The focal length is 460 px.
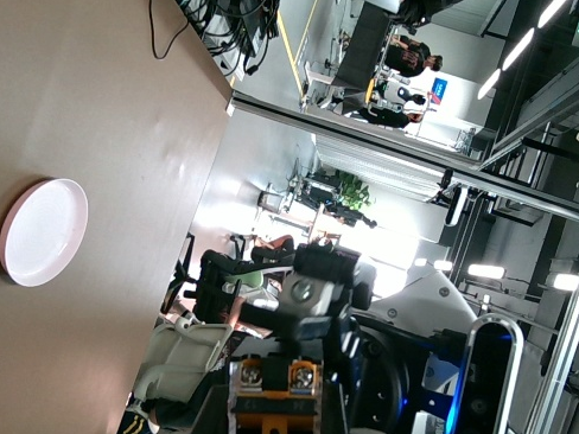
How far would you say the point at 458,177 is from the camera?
4.240 ft

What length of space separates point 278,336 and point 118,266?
966 millimetres

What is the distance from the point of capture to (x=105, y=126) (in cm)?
86.6

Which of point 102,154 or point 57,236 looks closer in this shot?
point 57,236

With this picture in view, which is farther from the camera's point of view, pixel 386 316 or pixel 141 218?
pixel 141 218

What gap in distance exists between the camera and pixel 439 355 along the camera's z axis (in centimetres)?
28.2

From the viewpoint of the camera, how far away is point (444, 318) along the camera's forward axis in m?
0.306

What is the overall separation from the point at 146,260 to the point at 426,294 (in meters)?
1.048

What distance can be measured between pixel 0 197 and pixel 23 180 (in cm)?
4.5

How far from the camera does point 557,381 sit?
1.236m

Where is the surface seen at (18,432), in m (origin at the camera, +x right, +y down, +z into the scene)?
(-0.539, 0.428, 0.906)

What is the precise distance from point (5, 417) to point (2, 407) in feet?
0.113

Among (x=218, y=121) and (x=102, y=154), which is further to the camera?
(x=218, y=121)

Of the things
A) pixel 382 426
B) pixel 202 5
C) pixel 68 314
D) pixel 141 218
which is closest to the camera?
pixel 382 426

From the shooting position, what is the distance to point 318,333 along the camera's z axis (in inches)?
9.35

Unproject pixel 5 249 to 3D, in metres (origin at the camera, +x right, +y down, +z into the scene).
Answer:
(-0.427, 0.050, 0.700)

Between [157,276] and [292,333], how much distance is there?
1211 mm

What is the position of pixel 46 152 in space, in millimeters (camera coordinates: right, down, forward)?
(-382, -101, 739)

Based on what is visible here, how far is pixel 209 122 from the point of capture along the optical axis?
1362mm

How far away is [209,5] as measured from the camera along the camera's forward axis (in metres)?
1.064

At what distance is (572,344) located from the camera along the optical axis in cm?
124.4

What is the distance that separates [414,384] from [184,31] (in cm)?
96.2

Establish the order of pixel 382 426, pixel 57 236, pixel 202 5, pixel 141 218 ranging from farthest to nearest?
pixel 141 218, pixel 202 5, pixel 57 236, pixel 382 426
